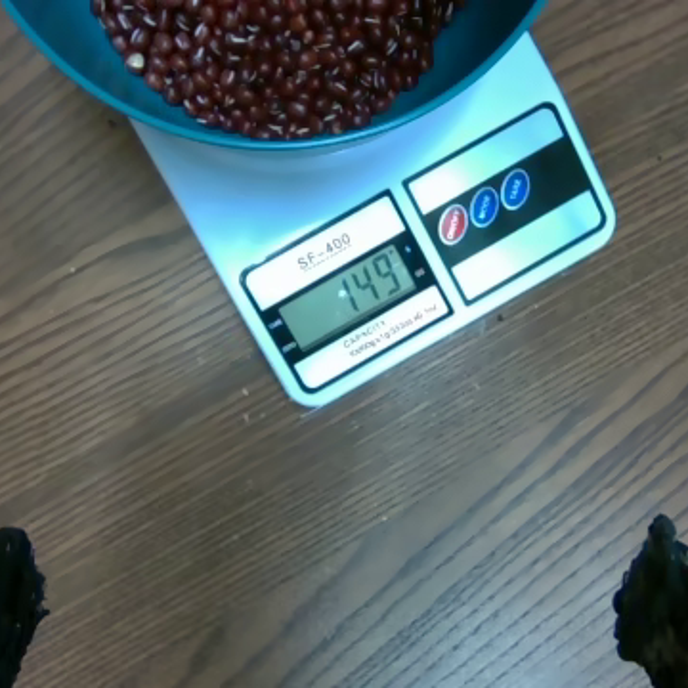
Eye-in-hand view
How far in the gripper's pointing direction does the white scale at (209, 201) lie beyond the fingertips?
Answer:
Roughly 165 millimetres.
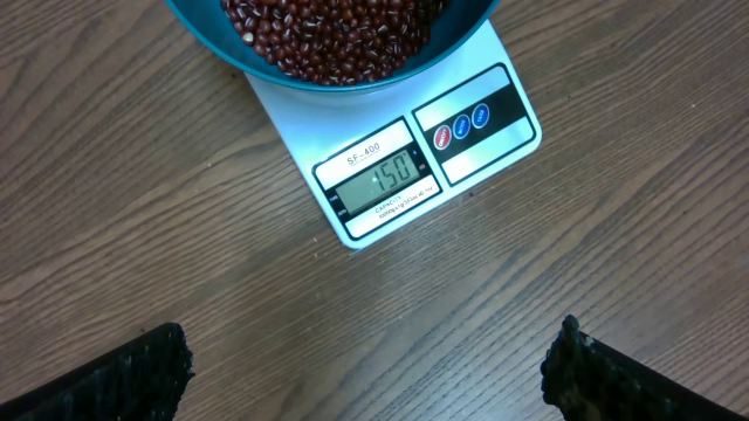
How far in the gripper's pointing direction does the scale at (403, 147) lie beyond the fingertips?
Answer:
Roughly 165 millimetres.
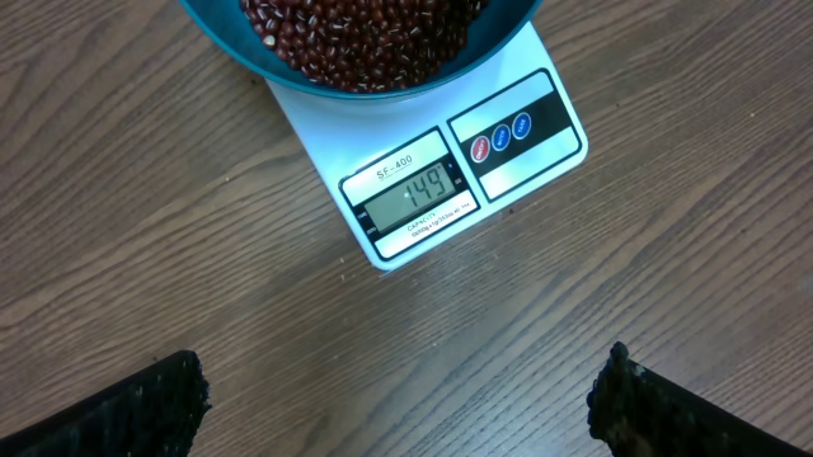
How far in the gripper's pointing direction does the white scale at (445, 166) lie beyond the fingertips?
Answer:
Roughly 164 millimetres.
